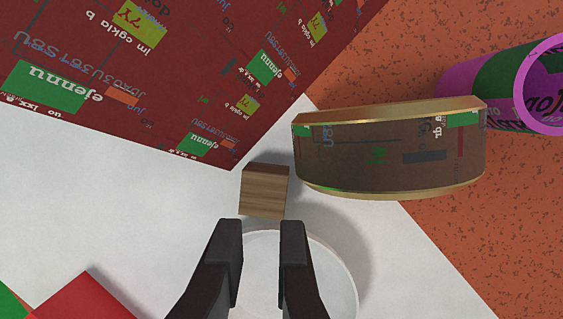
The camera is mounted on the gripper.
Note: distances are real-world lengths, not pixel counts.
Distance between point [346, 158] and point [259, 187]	6.9 centimetres
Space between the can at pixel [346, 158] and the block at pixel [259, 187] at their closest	0.8 centimetres
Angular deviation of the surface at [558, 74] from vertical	0°
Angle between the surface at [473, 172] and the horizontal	31°
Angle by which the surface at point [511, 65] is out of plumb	0°
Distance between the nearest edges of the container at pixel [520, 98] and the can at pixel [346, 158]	0.7 centimetres
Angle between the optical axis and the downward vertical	11°
